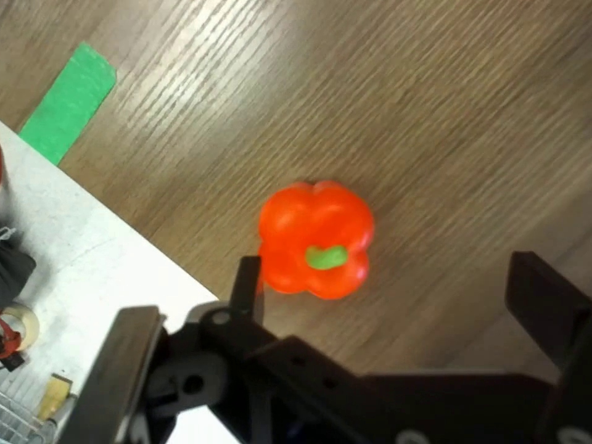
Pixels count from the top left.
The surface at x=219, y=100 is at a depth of 21.4 cm.
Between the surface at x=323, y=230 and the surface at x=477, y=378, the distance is 10.6 cm.
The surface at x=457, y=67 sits 19.9 cm from the camera.
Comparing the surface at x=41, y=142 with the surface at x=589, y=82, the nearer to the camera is the surface at x=589, y=82.
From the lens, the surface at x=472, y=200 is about 21.4 cm away.
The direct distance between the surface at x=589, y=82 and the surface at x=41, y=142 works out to 25.8 cm.
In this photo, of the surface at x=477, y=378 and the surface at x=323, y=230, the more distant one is the surface at x=323, y=230.
